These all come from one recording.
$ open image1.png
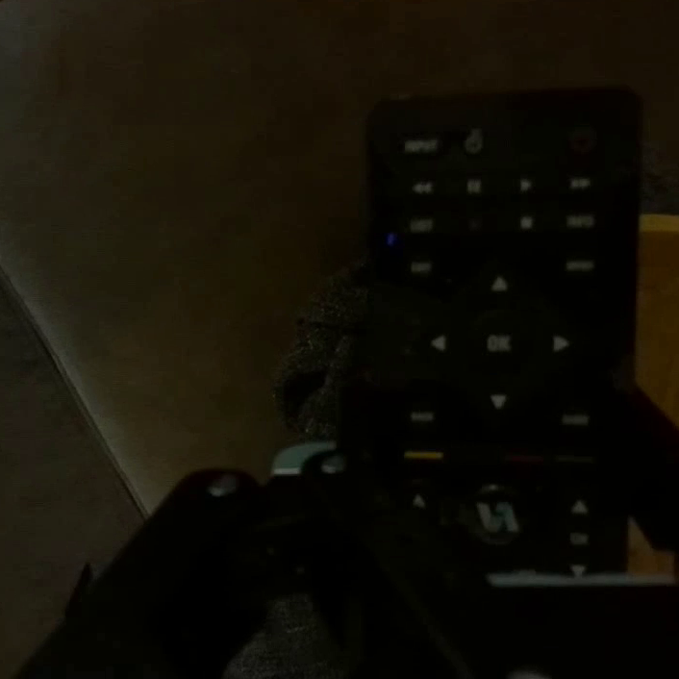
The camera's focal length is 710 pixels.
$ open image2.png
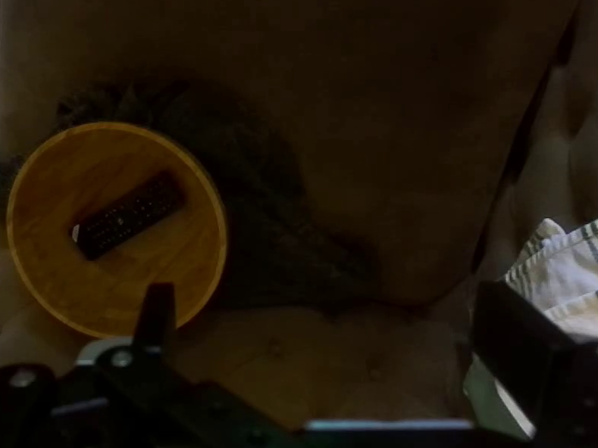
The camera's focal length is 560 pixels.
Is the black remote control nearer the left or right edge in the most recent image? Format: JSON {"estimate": "left"}
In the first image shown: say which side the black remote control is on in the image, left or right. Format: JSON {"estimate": "right"}
